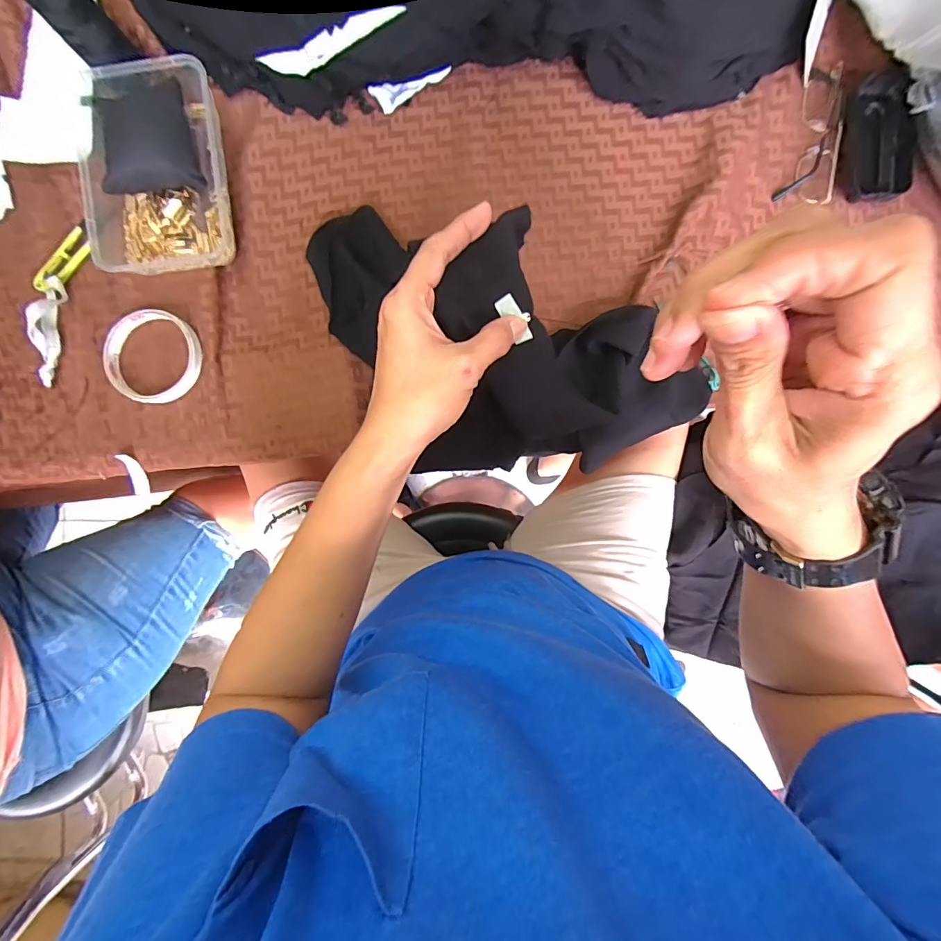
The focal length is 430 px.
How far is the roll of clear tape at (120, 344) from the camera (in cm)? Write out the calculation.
Endpoints: (101, 357), (203, 357)
Actual size: about 9.5 cm
Size in pixels = 203 - 101 = 102 px
Depth = focal length * actual size / size in pixels = 430 * 9.5 / 102 = 40.0 cm
